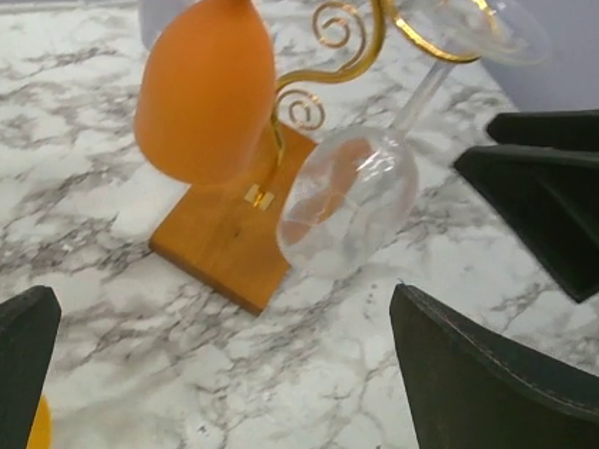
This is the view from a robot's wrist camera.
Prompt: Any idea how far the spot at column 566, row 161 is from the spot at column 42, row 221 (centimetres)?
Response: 41.8 centimetres.

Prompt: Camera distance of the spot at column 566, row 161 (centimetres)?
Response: 23.7 centimetres.

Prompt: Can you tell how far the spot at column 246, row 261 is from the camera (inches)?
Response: 20.0 inches.

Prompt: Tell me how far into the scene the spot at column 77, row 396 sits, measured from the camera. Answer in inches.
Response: 16.5 inches.

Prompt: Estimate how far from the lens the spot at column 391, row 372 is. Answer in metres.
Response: 0.525 metres.

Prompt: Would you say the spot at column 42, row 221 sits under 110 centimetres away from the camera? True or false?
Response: True.

